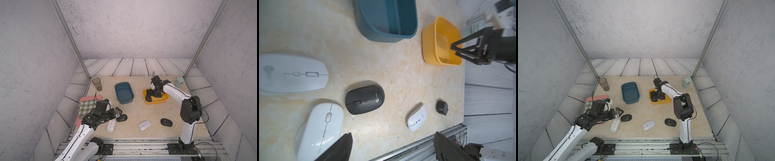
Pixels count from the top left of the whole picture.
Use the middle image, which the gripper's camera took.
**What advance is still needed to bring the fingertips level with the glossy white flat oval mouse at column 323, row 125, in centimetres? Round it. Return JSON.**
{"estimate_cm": 5}

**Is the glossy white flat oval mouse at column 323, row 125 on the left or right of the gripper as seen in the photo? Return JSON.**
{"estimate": "left"}

